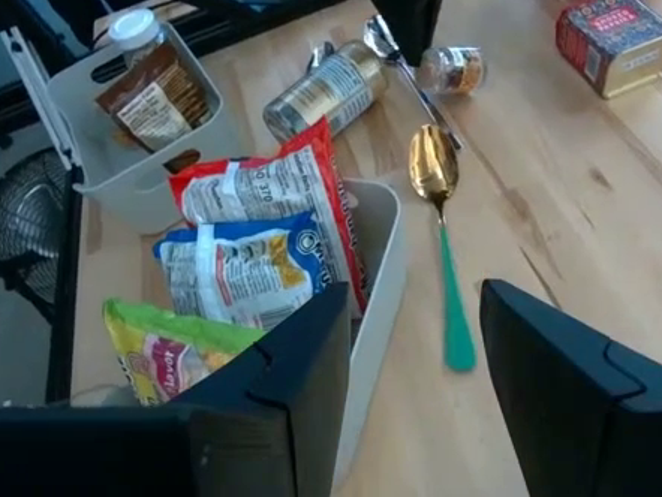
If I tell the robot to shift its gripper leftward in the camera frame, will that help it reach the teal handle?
no
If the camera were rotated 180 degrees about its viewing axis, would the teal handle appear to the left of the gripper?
yes
